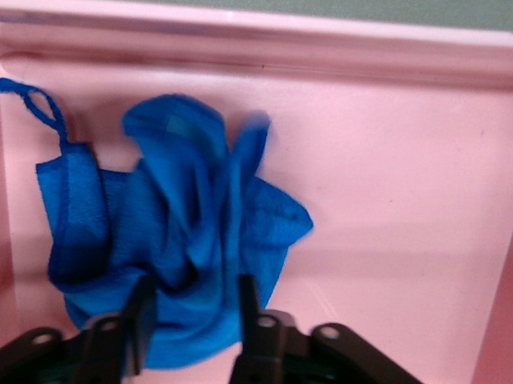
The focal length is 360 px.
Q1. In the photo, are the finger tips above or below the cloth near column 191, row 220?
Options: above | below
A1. below

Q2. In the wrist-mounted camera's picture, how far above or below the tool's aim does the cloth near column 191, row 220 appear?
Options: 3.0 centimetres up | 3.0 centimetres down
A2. 3.0 centimetres up

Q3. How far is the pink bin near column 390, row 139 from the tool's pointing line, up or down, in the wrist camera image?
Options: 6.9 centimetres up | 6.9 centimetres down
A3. 6.9 centimetres up

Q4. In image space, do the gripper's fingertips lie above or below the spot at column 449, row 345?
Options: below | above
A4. above

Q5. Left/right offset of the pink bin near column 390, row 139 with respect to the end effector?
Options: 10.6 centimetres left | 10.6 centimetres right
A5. 10.6 centimetres right

